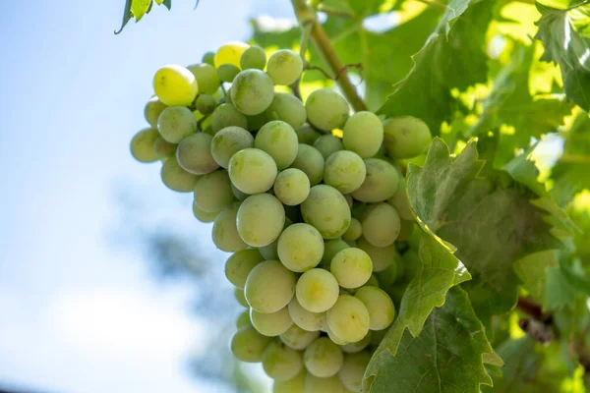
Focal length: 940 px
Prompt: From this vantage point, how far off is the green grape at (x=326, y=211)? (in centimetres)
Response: Approx. 33.9 cm

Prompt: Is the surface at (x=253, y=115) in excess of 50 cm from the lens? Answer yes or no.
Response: No

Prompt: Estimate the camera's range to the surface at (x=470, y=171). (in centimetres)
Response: Approx. 37.7 cm

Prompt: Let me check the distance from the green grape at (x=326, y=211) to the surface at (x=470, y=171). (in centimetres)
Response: Approx. 7.2 cm

